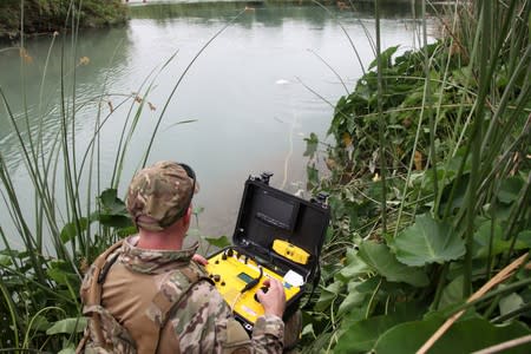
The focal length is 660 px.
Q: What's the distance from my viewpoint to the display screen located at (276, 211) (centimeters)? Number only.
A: 275.1
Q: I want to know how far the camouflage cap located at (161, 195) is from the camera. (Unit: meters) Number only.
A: 1.932
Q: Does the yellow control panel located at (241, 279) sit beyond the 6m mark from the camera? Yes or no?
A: No
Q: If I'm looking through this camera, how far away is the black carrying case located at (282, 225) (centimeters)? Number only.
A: 272.2
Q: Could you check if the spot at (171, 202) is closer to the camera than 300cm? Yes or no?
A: Yes
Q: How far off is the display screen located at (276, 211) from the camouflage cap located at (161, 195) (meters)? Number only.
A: 0.897
